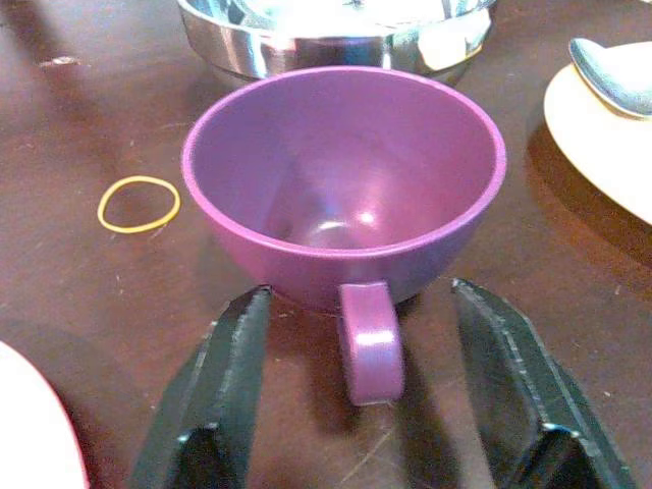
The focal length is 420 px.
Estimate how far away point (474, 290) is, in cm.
10.0
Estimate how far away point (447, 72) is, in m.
0.212
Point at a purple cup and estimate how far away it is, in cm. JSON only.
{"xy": [344, 194], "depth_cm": 19.5}
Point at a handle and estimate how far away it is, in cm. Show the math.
Location: (369, 341)
Edge pixels: (361, 284), (379, 401)
Size in pixels = sqrt((379 - 361)^2 + (401 - 284)^2) = 118 px
True size: about 3.0 cm
Depth = focal length * true size / size in pixels = 420 * 3.0 / 118 = 10.7 cm
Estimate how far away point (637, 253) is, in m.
0.182
